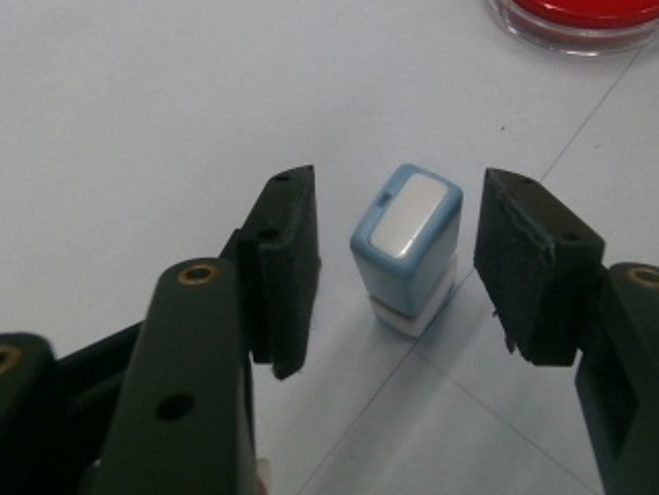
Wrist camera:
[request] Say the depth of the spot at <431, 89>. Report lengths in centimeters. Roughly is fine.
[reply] 16 cm
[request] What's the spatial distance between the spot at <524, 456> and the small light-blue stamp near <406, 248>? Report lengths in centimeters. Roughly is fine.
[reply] 7 cm
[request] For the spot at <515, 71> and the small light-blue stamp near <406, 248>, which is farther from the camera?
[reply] the spot at <515, 71>
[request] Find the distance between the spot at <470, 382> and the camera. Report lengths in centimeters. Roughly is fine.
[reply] 12 cm
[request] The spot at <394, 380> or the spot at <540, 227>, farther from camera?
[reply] the spot at <394, 380>
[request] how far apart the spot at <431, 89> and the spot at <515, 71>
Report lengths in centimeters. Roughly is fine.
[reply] 3 cm
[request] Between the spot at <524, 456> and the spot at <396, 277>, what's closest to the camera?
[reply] the spot at <396, 277>
